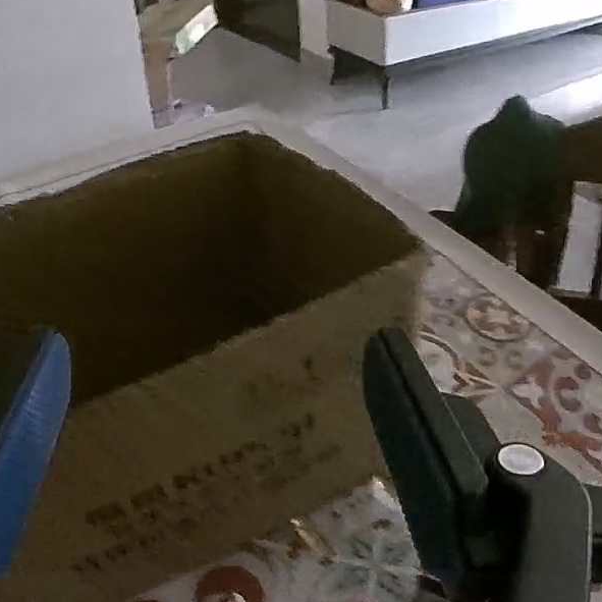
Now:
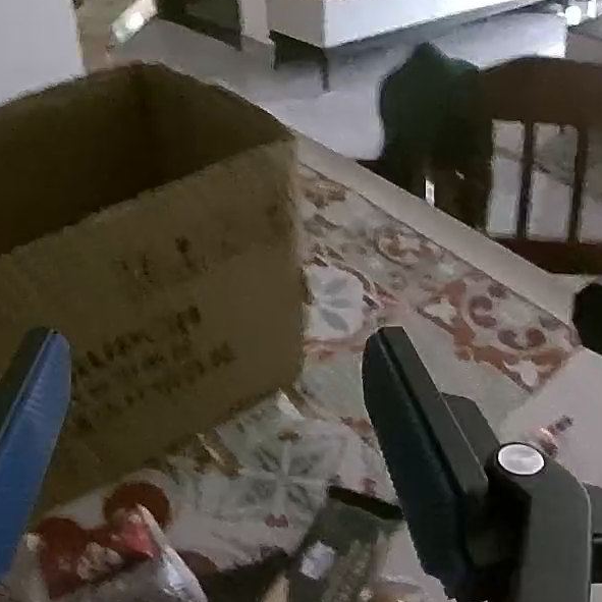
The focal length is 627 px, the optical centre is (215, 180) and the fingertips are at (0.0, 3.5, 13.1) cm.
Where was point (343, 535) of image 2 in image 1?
out of view
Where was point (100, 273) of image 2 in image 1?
[227, 392]
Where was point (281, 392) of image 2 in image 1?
[376, 479]
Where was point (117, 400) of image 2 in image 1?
[223, 500]
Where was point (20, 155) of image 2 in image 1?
[116, 228]
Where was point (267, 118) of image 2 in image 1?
[389, 216]
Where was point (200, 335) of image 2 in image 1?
[308, 436]
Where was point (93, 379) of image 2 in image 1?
[203, 485]
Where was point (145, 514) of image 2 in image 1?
out of view
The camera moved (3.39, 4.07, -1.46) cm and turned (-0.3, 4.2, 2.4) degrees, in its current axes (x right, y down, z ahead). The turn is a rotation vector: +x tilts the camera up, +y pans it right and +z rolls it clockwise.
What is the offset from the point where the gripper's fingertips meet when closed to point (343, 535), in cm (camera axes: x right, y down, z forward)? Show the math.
In image 1: out of view, so can't triangulate
Depth ≈ 23.8 cm
Right of the camera ≈ 5.6 cm
Down from the camera ≈ 15.5 cm
From the fingertips = (right, down, depth) - fingertips = (5.6, 15.5, 23.8) - (0.0, 3.5, 13.1) = (5.6, 12.0, 10.7) cm
Between the fingers? no
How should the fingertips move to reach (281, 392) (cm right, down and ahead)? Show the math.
In image 1: (376, 479)
Lens distortion: too large to triangulate
Depth ≈ 32.1 cm
Right of the camera ≈ 3.5 cm
Down from the camera ≈ 11.4 cm
From the fingertips = (right, down, depth) - fingertips = (3.5, 11.4, 32.1) - (0.0, 3.5, 13.1) = (3.5, 7.9, 19.0) cm
Between the fingers? no
